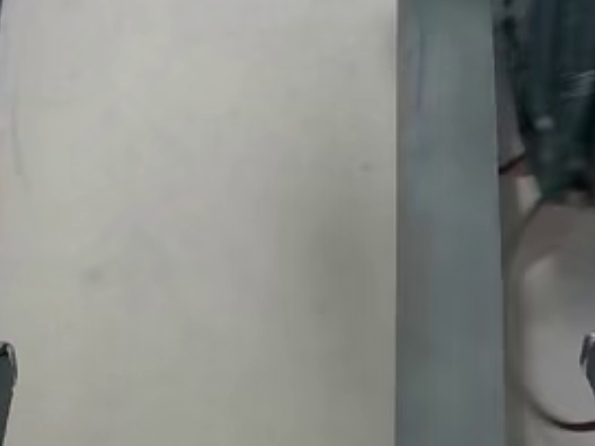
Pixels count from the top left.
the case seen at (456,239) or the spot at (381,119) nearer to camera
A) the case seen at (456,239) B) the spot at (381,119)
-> A
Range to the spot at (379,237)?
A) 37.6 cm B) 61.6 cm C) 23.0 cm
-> C
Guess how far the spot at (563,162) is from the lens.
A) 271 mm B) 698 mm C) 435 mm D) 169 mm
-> D
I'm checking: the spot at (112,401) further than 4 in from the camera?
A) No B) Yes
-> B
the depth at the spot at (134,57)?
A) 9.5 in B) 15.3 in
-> A
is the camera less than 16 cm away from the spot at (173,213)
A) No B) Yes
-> A
